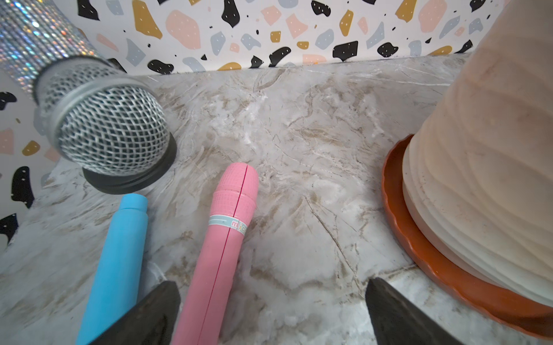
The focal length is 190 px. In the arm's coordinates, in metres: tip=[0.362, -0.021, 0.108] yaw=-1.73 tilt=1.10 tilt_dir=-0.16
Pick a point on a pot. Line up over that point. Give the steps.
Pot: pixel (485, 166)
Spot straight below the gripper: (271, 308)
Offset right in the picture ≈ 0.142 m
Offset up in the picture ≈ 0.067 m
Picture right, in the arm's axes = (cos(yaw), sin(yaw)) = (cos(-1.73), sin(-1.73)) = (-0.159, -0.987)
Picture up, in the arm's axes = (-sin(yaw), cos(yaw)) = (0.987, -0.159)
Move = offset right × picture right + offset up × picture up = 0.142 × (-0.159, -0.987) + 0.067 × (0.987, -0.159) = (0.044, -0.151) m
Target = tip + move = (0.362, -0.021) + (0.044, -0.151) = (0.406, -0.172) m
Length of the move = √(0.044² + (-0.151)²) = 0.157 m
Lined up before the move (within 0.02 m)? 0.157 ≥ 0.02, so no
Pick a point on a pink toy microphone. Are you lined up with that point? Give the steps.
Pink toy microphone: pixel (229, 238)
Spot straight below the gripper: (271, 308)
Offset right in the picture ≈ -0.038 m
Offset up in the picture ≈ 0.047 m
Picture right, in the arm's axes = (cos(yaw), sin(yaw)) = (cos(-1.73), sin(-1.73)) = (-0.159, -0.987)
Picture up, in the arm's axes = (-sin(yaw), cos(yaw)) = (0.987, -0.159)
Move = offset right × picture right + offset up × picture up = -0.038 × (-0.159, -0.987) + 0.047 × (0.987, -0.159) = (0.052, 0.030) m
Target = tip + move = (0.362, -0.021) + (0.052, 0.030) = (0.414, 0.009) m
Length of the move = √(0.052² + 0.030²) = 0.060 m
Lined up (within 0.02 m)? 0.060 ≥ 0.02, so no
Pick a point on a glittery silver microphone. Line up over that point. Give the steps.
Glittery silver microphone: pixel (105, 128)
Spot straight below the gripper: (271, 308)
Offset right in the picture ≈ -0.075 m
Offset up in the picture ≈ 0.053 m
Picture right, in the arm's axes = (cos(yaw), sin(yaw)) = (cos(-1.73), sin(-1.73)) = (-0.159, -0.987)
Picture up, in the arm's axes = (-sin(yaw), cos(yaw)) = (0.987, -0.159)
Move = offset right × picture right + offset up × picture up = -0.075 × (-0.159, -0.987) + 0.053 × (0.987, -0.159) = (0.064, 0.066) m
Target = tip + move = (0.362, -0.021) + (0.064, 0.066) = (0.426, 0.045) m
Length of the move = √(0.064² + 0.066²) = 0.092 m
Lined up before the move (within 0.02 m)? 0.092 ≥ 0.02, so no
